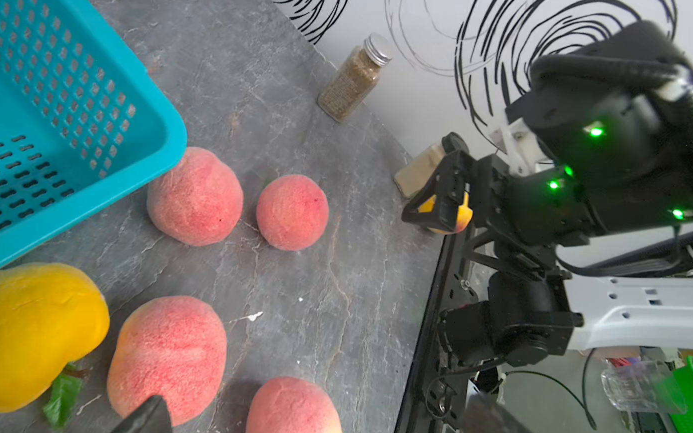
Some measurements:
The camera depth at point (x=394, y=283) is 45.2 centimetres.
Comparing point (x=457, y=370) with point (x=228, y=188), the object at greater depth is point (x=457, y=370).
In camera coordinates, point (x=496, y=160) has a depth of 31.0 centimetres.
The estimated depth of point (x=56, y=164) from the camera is 25.1 centimetres.
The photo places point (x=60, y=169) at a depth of 25.1 centimetres.
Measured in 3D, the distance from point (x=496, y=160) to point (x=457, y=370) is 25.0 centimetres.
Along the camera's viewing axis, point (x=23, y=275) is 16.8 centimetres out.
